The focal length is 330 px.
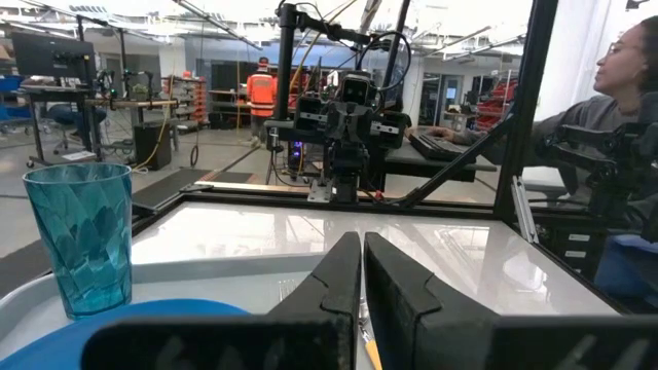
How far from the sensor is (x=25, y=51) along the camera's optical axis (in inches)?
123.00

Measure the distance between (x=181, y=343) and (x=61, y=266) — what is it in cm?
40.5

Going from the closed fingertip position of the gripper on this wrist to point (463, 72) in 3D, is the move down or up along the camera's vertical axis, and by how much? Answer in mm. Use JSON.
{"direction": "up", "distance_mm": 1582}

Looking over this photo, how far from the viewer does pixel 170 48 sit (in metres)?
4.54

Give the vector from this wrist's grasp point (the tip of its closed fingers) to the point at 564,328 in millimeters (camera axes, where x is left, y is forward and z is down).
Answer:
(-14, -75, -4)

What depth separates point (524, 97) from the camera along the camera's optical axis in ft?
2.17

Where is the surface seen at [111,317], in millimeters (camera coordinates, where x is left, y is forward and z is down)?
(232, 346, 136)

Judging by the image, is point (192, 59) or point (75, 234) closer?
point (75, 234)

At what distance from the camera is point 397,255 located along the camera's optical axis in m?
0.09

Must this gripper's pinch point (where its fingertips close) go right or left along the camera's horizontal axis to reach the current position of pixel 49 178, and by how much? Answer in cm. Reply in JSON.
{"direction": "left", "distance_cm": 28.6}

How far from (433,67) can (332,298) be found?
4.92 meters

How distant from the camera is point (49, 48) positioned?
3.23m

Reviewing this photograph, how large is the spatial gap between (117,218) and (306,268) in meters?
0.24

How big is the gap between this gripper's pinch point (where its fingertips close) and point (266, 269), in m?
0.36

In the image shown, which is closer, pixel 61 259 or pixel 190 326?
pixel 190 326

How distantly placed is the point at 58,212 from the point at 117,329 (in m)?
0.38

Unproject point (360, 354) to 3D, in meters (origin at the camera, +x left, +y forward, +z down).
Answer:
(-0.027, 0.313, 0.157)

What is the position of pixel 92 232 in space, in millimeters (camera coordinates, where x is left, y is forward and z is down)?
(246, 338, 46)

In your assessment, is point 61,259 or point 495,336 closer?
point 495,336

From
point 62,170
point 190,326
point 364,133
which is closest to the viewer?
point 190,326

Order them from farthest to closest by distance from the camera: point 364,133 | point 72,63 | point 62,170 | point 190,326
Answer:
point 72,63
point 364,133
point 62,170
point 190,326

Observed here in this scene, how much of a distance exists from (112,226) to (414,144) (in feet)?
3.07

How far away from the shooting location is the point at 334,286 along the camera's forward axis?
0.222 ft

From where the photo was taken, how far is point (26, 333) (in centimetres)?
31.8

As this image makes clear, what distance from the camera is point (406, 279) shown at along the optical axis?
7.2 cm

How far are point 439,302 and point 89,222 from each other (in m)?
0.38

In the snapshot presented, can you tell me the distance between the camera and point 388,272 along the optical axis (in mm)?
76
